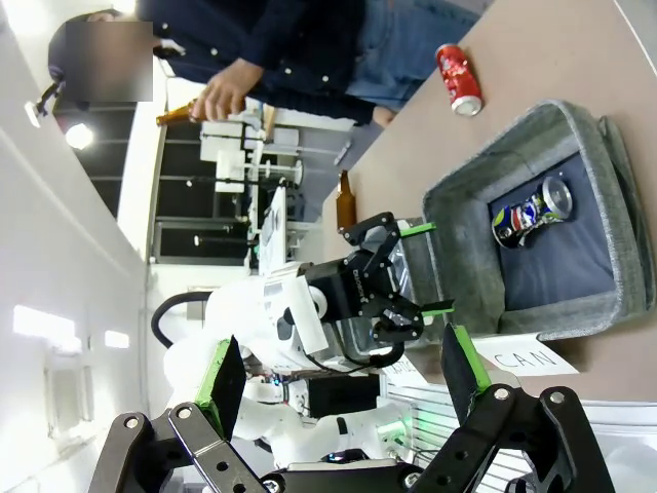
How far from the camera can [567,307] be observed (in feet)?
1.243

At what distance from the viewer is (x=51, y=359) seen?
2072 mm

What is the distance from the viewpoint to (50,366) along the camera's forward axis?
204.5 cm

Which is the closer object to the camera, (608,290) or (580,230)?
(608,290)

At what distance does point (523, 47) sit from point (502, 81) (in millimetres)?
68

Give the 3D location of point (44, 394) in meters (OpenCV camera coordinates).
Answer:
(-1.935, 0.962, 1.868)

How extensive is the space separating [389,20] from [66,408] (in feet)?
10.067

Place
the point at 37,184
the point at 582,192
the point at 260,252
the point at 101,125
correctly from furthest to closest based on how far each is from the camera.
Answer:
the point at 101,125 > the point at 260,252 > the point at 37,184 > the point at 582,192

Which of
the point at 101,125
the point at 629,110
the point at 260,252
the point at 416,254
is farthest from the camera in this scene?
the point at 101,125

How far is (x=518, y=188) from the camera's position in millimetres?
461

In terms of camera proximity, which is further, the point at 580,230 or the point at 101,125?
the point at 101,125

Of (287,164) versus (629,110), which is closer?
(629,110)

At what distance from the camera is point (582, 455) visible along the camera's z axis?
6.3 cm

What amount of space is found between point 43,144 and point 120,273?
7.137 ft

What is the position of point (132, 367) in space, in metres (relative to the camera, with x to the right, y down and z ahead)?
(-2.422, 1.404, 4.020)

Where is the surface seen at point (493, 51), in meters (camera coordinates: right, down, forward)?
(0.263, -0.323, 0.494)

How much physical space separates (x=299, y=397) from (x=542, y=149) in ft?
6.370

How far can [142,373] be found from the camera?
4342 millimetres

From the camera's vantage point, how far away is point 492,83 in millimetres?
509

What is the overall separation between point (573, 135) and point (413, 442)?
2.970ft

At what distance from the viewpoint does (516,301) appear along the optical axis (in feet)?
1.531

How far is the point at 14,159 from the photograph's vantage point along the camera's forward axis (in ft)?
5.515

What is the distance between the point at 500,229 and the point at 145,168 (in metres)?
5.372
